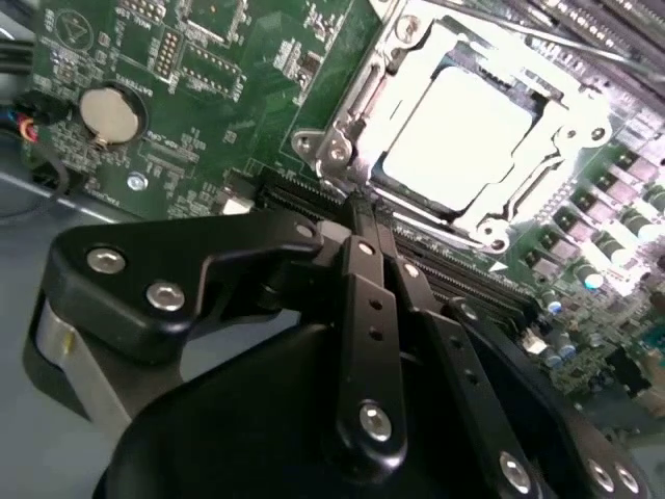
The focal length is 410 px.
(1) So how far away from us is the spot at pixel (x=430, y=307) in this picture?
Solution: 0.111 m.
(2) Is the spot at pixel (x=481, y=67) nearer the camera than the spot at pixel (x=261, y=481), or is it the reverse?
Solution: The spot at pixel (x=261, y=481).
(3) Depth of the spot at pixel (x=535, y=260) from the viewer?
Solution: 0.177 m.
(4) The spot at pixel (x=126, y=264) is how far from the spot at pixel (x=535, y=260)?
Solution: 0.162 m.
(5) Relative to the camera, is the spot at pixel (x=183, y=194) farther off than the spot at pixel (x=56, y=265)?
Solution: Yes.
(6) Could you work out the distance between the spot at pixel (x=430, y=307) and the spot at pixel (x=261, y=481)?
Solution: 0.068 m.
